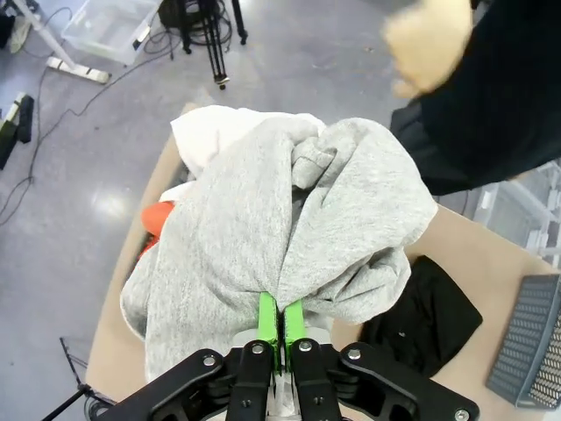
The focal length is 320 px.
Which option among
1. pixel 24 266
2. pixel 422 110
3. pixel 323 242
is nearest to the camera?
pixel 323 242

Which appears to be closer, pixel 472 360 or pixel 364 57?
pixel 472 360

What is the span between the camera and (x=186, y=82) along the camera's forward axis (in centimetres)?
146.8

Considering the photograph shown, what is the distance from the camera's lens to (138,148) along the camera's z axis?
1.40 meters

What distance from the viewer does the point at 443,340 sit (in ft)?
1.67

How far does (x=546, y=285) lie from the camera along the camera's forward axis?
0.48 m

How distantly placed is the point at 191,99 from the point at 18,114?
108.0cm

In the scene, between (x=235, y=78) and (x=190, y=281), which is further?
(x=235, y=78)

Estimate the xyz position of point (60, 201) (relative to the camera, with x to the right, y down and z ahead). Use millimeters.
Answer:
(-1105, -49, 1330)

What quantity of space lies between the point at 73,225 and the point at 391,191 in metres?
1.59

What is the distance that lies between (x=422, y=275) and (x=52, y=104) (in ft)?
6.23

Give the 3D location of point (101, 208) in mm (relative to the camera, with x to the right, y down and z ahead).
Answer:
(-851, -13, 1351)

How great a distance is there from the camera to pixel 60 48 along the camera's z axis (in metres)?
1.18

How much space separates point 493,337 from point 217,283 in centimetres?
69.7

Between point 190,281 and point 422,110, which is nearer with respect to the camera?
point 190,281

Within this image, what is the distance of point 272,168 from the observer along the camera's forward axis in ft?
0.51

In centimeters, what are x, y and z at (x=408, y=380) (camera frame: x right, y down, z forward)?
(4.0, 5.2, 8.2)

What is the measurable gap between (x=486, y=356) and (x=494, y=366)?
0.04 metres

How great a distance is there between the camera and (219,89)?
4.849 ft

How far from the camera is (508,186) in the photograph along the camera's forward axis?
4.680 feet

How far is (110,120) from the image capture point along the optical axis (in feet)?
4.62

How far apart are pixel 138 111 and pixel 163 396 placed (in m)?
1.60

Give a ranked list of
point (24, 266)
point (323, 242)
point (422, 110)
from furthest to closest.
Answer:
point (24, 266) → point (422, 110) → point (323, 242)
